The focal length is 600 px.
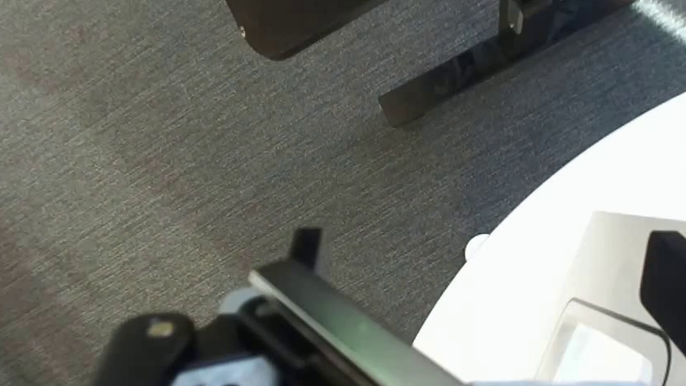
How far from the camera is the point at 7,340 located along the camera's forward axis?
1.566m

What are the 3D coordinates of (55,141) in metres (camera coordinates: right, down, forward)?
(-0.717, -0.131, 1.535)

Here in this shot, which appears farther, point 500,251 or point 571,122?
point 571,122

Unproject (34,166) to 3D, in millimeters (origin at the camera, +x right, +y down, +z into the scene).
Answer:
(-774, -68, 1549)

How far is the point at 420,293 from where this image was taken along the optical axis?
1.300m

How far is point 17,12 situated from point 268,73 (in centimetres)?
70.8

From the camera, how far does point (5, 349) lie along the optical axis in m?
1.569

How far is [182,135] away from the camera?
1.446 m

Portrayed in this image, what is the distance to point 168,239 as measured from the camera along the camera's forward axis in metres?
1.456

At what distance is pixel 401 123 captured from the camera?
1.253m

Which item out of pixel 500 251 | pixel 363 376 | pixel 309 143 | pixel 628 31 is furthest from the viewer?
pixel 309 143

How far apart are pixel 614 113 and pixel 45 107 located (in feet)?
4.429

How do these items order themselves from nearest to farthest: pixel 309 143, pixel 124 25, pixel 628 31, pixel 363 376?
pixel 363 376, pixel 628 31, pixel 309 143, pixel 124 25

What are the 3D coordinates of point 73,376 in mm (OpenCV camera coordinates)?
(-655, 448, 1522)

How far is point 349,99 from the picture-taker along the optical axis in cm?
133.1

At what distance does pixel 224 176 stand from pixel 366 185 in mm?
340

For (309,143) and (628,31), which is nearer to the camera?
(628,31)

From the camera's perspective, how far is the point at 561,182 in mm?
500

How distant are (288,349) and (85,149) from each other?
1552mm

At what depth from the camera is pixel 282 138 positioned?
137.7 cm

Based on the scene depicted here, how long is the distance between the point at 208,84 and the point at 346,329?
4.577 ft

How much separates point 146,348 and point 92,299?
1541 mm
